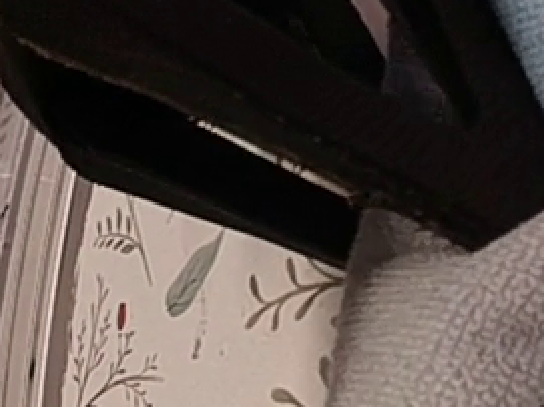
Prompt: How far away from the viewer does the point at (33, 387) sit?
(A) 0.060 metres (B) 0.122 metres (C) 0.247 metres (D) 0.501 metres
Response: C

Prompt: Measure how far the point at (69, 147) and the point at (33, 387) are from each other.
(A) 0.033 metres (B) 0.159 metres (C) 0.073 metres
Response: B

Prompt: Length of the straight line joining the point at (149, 163) and the point at (107, 285)?
(A) 0.061 metres (B) 0.110 metres
Response: B

Prompt: camera to the point at (107, 285) distance pls
(A) 0.218 metres (B) 0.136 metres
Response: A

Prompt: Assess if the point at (398, 5) is at a larger distance from the camera than the point at (69, 147).
(A) Yes (B) No
Response: B

Prompt: i need the depth for the point at (274, 279)
(A) 0.244 metres (B) 0.157 metres (C) 0.101 metres
Response: B

Prompt: Need depth of the point at (149, 163) from the camera.
(A) 0.119 metres (B) 0.055 metres
Response: A

Prompt: depth from camera for the point at (386, 201)
(A) 0.082 metres (B) 0.051 metres
Response: A

